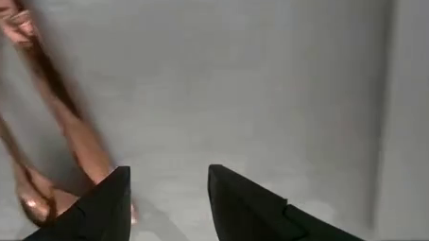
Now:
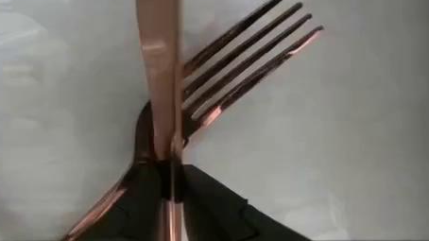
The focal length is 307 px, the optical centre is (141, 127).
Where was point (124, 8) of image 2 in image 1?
out of view
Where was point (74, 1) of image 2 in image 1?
out of view
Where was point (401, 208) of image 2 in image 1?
[346, 81]
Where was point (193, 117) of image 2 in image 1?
moved
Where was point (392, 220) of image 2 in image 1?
[337, 95]
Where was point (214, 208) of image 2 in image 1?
on the gripper
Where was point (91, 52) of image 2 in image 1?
out of view
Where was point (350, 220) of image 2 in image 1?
[294, 91]
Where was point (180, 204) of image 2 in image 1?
on the gripper
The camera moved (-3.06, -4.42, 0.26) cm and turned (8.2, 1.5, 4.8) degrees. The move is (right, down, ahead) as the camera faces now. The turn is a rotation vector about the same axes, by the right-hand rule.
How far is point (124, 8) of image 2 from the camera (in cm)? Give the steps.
Same point in image 1: out of view, so can't triangulate
Depth by eye ≈ 10.1 cm
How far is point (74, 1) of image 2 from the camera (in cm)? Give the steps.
Same point in image 1: out of view, so can't triangulate
Depth by eye ≈ 9.9 cm
